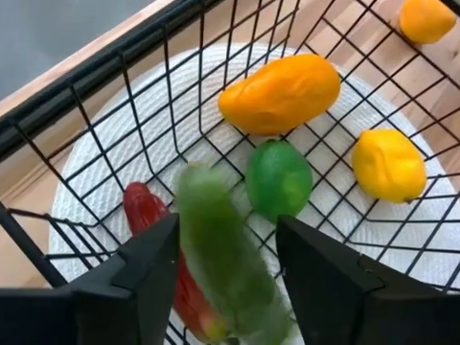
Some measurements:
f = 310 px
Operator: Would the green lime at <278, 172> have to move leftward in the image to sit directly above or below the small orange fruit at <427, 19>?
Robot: no
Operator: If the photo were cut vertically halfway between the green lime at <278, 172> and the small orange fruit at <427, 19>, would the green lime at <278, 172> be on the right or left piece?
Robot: left
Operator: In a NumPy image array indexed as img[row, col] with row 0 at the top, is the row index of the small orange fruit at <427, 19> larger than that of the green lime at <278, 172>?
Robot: no
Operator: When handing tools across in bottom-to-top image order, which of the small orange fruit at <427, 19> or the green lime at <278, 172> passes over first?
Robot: the green lime
